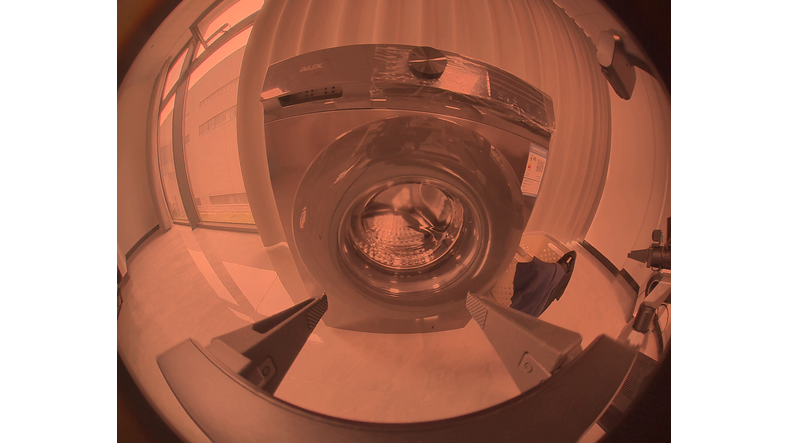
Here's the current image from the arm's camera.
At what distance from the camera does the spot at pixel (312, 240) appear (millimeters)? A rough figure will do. 275 mm
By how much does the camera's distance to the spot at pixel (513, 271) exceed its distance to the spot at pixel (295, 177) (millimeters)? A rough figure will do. 302 mm
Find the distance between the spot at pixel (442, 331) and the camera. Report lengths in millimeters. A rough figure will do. 544 mm
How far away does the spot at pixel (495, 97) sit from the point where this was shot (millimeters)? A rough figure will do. 175 mm
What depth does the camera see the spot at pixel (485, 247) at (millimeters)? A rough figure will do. 299 mm
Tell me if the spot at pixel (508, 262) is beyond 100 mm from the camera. yep
